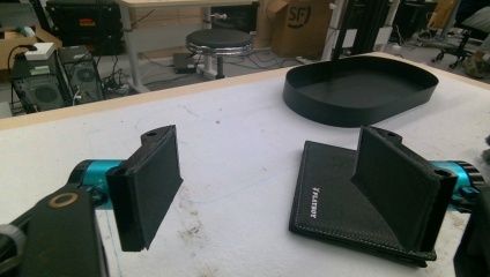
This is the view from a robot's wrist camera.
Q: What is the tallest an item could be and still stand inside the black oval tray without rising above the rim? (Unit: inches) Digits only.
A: 1.2
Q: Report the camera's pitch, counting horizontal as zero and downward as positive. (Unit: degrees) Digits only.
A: 34
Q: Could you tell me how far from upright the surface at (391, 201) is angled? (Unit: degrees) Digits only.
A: 1
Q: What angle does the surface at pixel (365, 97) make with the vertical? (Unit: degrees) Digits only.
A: 89
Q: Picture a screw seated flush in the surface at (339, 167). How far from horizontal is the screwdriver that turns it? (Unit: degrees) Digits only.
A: 87
